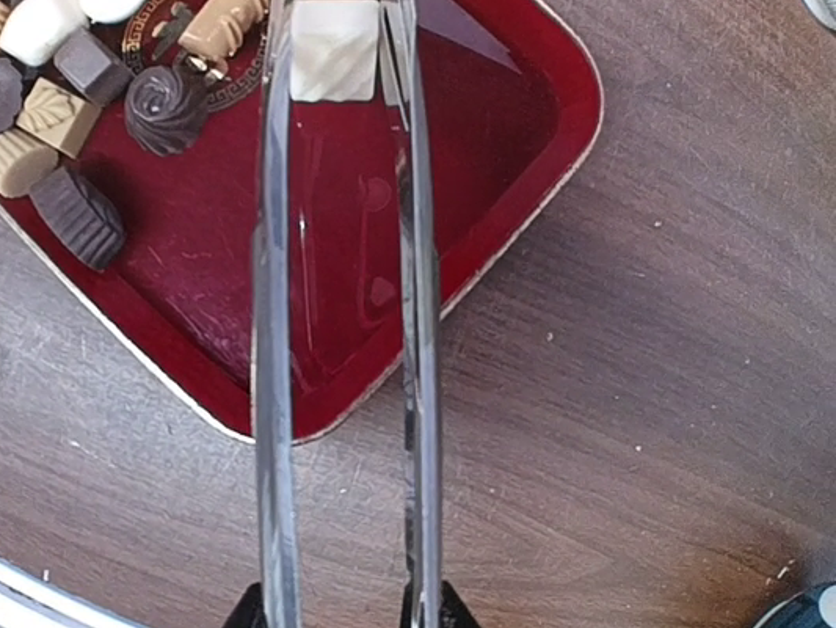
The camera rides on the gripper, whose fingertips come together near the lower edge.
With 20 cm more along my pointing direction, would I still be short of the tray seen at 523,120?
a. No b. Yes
a
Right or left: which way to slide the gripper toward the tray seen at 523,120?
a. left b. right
b
